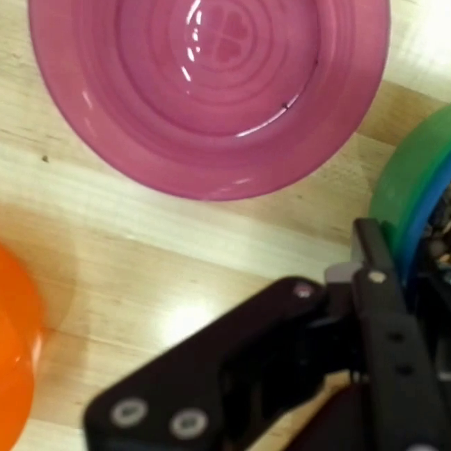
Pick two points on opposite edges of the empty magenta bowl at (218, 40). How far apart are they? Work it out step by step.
Actual size ≈ 14.1 cm
Edge pixels: (42, 75), (381, 75)
Size in pixels = 381 - 42 = 339 px
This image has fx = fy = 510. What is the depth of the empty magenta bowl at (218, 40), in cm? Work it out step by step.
Distance from the camera = focal length * actual size / size in pixels = 510 * 14.1 / 339 = 21.2 cm
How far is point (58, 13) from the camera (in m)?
0.20
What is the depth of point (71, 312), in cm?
24.5
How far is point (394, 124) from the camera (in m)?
0.23
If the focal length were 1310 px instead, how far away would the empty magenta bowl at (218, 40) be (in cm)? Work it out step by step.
Distance from the camera = focal length * actual size / size in pixels = 1310 * 14.1 / 339 = 54.5 cm
